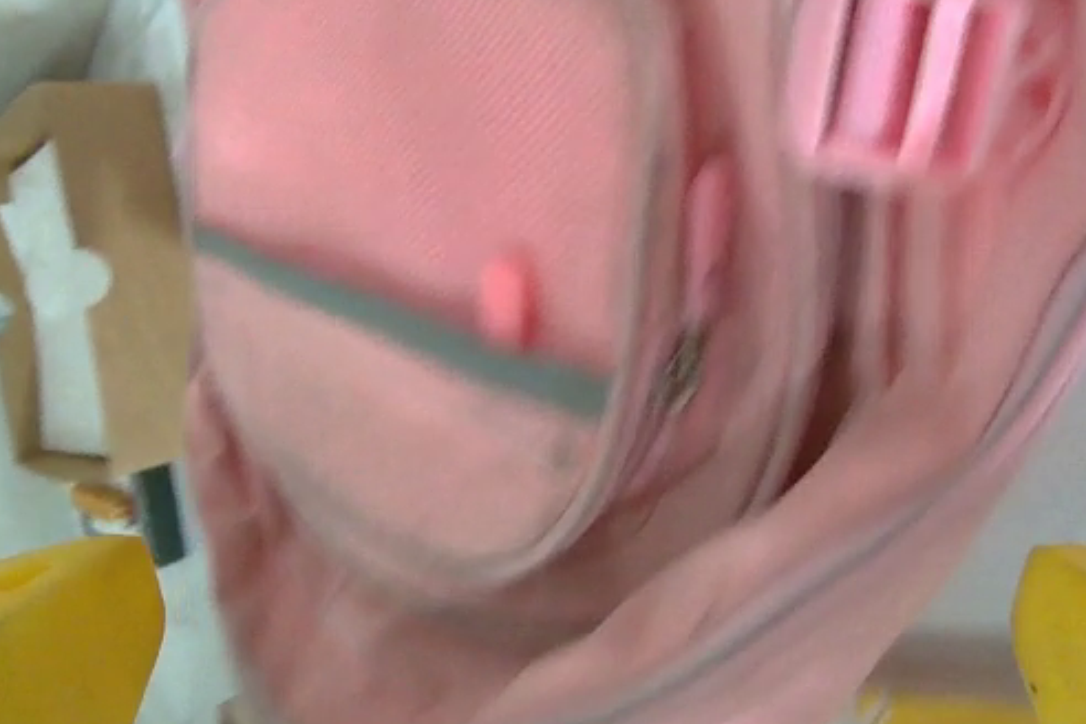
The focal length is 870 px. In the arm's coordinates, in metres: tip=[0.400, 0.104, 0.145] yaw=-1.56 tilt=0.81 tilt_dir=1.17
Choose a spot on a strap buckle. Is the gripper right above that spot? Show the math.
Strap buckle: pixel (914, 69)
Spot straight below the gripper: (884, 430)
Offset right in the image ≈ 0.000 m
Offset up in the image ≈ 0.059 m
Image right, in the arm's axes = (cos(yaw), sin(yaw)) = (cos(-1.56), sin(-1.56)) = (0.011, -1.000)
Image up, in the arm's axes = (-sin(yaw), cos(yaw)) = (1.000, 0.011)
Move = offset right × image right + offset up × image up = 0.000 × (0.011, -1.000) + 0.059 × (1.000, 0.011) = (0.059, 0.001) m
Target = tip + move = (0.400, 0.104) + (0.059, 0.001) = (0.459, 0.105) m
Distance to move = √(0.059² + 0.001²) = 0.059 m
Lined up (within 0.02 m)? 0.059 ≥ 0.02, so no
